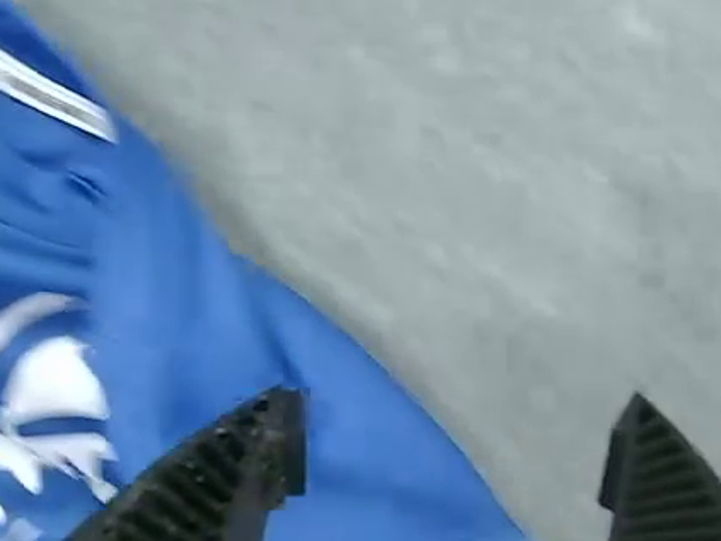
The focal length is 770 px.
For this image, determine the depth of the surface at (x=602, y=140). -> 10.5 in
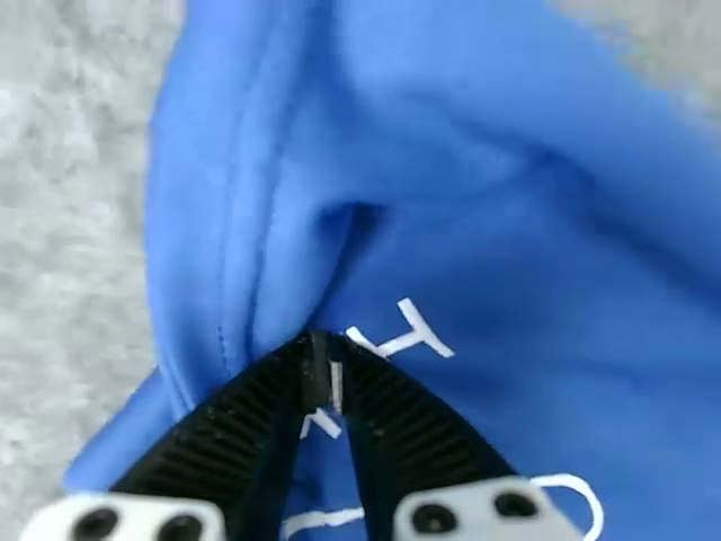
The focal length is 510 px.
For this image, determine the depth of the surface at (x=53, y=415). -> 5.6 in
